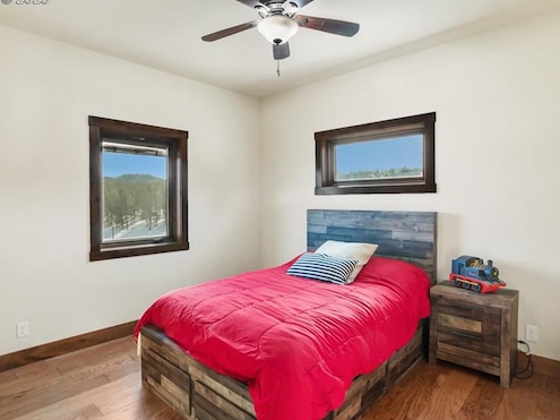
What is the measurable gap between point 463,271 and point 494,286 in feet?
0.73

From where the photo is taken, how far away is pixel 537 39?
2.50 m

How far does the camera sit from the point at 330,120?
369 cm

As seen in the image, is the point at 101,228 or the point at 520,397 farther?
the point at 101,228

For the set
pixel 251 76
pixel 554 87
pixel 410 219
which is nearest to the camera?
pixel 554 87

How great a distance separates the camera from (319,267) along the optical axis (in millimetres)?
2787

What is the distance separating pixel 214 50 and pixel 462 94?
215 cm

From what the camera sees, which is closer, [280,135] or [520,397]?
[520,397]

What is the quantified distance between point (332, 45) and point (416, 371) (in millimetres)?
2712

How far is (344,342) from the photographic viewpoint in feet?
6.06

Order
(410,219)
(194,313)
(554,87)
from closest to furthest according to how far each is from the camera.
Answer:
1. (194,313)
2. (554,87)
3. (410,219)

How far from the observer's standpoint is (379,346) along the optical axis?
2081mm

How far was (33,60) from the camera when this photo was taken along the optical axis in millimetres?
2641

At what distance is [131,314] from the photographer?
129 inches

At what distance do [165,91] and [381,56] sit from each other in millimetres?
2168

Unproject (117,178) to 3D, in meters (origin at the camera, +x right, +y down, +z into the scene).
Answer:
(-1.61, -0.31, 3.29)

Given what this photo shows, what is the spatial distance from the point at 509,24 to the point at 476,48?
0.25m

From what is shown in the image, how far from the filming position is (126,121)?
10.4ft

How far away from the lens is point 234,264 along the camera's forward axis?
419cm

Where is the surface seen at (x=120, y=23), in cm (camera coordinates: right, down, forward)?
(-120, -140, 249)

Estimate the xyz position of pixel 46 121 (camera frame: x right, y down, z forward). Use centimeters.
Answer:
(-191, -72, 272)

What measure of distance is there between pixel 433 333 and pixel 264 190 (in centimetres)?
255

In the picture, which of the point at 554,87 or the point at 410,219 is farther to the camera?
the point at 410,219
